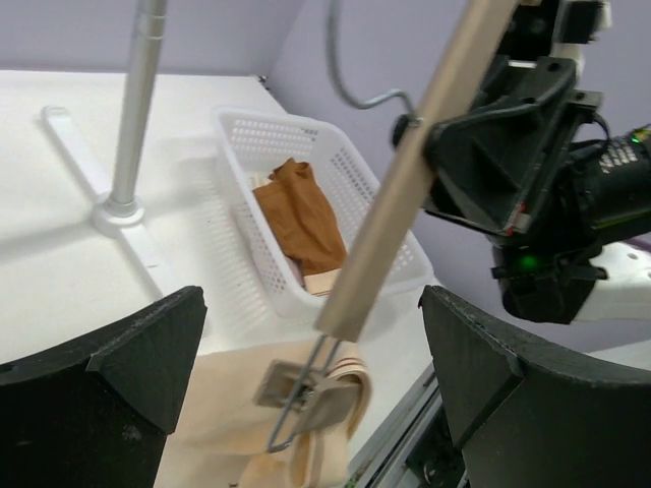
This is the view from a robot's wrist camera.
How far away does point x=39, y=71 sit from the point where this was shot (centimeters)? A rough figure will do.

From the lens, point x=39, y=71 is about 58 centimeters away.

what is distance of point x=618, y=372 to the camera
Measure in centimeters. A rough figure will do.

From where the picture was taken, point x=618, y=372 is about 7 centimeters away.

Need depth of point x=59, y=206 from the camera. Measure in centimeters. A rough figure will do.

In camera coordinates, point x=59, y=206 has a depth of 47 centimeters.

